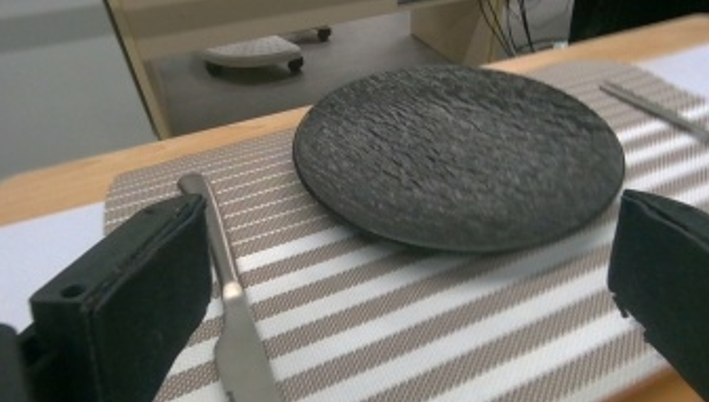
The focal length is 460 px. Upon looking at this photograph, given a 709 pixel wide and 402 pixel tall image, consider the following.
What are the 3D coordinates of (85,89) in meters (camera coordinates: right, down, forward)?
(-0.690, -0.286, 1.167)

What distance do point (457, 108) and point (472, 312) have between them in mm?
177

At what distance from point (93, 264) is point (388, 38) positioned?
2131mm

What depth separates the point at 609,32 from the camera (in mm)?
1336

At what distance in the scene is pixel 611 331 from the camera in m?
0.207

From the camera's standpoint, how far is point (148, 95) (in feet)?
4.097

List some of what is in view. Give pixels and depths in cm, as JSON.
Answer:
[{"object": "dark plate", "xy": [457, 154], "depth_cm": 30.5}, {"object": "knife", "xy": [236, 335], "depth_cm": 21.4}]

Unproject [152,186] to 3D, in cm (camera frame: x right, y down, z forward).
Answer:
(-13.5, -1.0, 30.7)

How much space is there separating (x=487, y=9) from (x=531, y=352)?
1.576 meters

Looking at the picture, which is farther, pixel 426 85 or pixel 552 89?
pixel 426 85

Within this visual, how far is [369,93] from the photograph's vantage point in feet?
1.150

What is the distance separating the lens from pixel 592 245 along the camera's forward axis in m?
0.246

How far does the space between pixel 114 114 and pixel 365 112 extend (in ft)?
3.697

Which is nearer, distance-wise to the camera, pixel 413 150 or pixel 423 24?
pixel 413 150

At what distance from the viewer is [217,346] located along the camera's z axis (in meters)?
0.210

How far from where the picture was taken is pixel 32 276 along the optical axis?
0.251 metres

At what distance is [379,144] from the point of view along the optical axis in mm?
312
